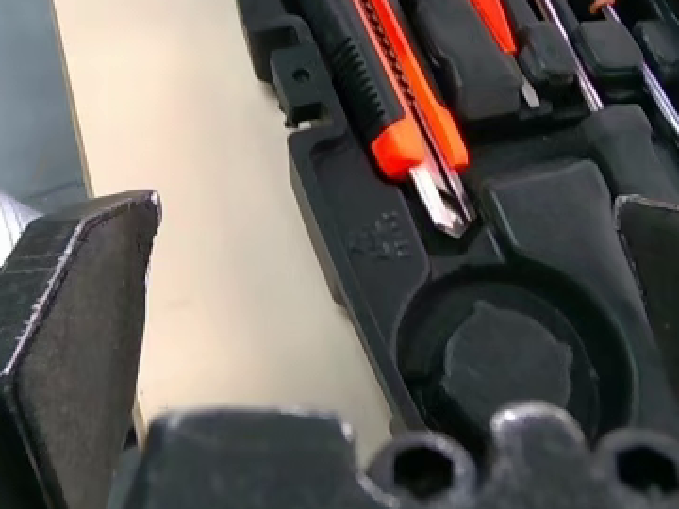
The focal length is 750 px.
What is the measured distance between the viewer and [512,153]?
8.65 inches

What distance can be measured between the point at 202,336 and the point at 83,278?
0.371 feet

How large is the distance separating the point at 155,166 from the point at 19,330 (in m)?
0.147

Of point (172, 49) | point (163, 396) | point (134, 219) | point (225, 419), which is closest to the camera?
point (225, 419)

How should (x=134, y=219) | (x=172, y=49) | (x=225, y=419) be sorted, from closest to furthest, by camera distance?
1. (x=225, y=419)
2. (x=134, y=219)
3. (x=172, y=49)

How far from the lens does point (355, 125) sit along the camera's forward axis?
20.4cm

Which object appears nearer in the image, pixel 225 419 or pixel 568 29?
pixel 225 419

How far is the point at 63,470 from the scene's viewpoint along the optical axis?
0.066m

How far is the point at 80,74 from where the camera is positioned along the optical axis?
0.701ft

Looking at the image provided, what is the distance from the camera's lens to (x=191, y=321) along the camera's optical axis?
0.186 metres

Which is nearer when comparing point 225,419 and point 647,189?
point 225,419

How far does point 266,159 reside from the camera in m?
0.210

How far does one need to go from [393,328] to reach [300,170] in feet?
0.149

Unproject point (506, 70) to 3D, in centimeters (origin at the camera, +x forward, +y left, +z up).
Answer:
(21.7, -4.9, 5.5)

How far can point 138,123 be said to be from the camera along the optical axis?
20.9 cm

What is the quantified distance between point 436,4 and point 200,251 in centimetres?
10.5

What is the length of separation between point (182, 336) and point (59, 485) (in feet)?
0.392

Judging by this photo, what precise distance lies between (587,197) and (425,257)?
0.165 feet

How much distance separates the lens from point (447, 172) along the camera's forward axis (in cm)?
20.5

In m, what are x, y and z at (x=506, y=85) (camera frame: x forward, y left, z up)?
(0.216, -0.049, 0.050)

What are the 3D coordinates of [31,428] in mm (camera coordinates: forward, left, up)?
(61, 25, -14)

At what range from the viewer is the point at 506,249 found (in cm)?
19.6

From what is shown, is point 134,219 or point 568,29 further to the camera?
point 568,29
